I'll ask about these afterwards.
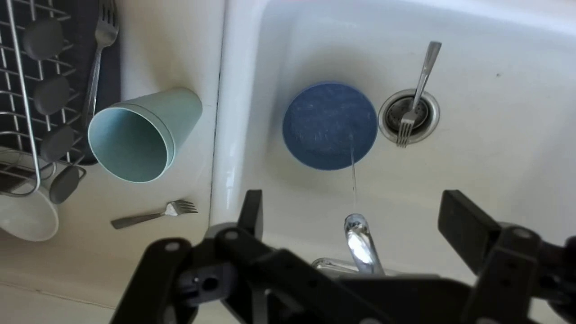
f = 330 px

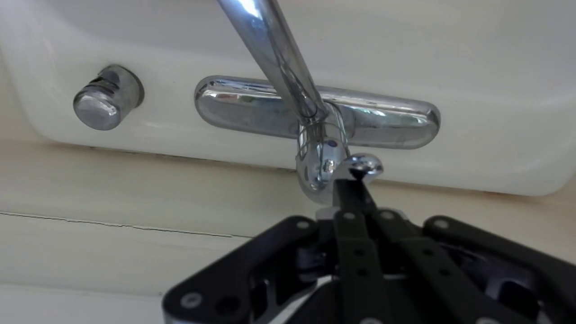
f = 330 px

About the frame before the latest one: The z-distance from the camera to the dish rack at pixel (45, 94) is 39.0 centimeters.
